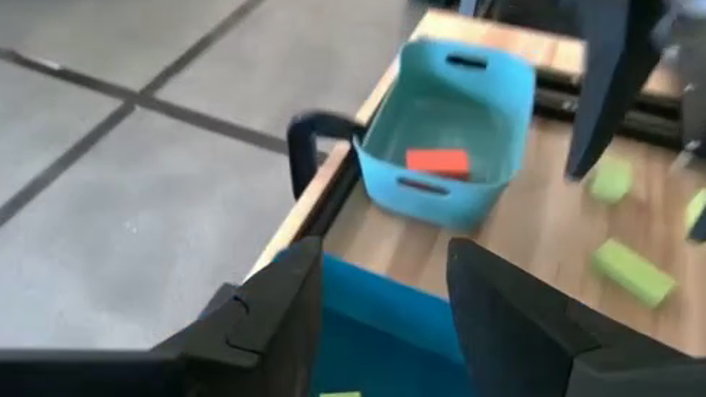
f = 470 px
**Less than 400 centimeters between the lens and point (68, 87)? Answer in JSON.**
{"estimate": true}

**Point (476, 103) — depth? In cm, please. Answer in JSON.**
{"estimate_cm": 54.9}

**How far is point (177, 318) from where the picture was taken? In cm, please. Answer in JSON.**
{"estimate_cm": 132.0}

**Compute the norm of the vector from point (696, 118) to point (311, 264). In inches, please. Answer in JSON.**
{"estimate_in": 22.9}

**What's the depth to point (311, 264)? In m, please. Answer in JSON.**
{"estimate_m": 0.090}

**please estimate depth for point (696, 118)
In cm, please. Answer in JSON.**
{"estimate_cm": 51.2}

